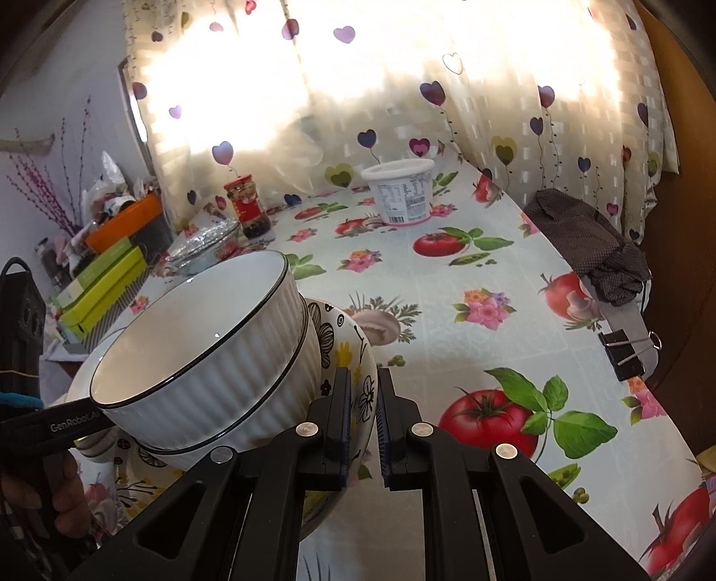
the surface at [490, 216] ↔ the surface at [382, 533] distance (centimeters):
40.1
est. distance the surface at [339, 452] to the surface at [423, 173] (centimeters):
37.7
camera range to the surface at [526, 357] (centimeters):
18.2
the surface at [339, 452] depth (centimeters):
7.0
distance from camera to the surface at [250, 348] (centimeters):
8.6
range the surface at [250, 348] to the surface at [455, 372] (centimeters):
15.7
